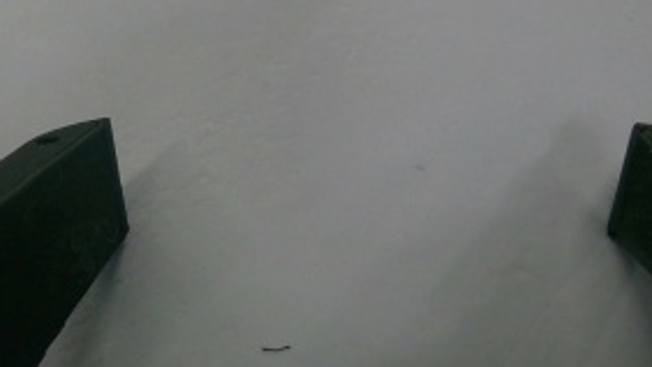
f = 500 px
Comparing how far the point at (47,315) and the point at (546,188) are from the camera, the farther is the point at (546,188).
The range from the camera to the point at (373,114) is 106 mm.
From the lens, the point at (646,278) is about 94 mm away.
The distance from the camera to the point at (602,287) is 94 mm.
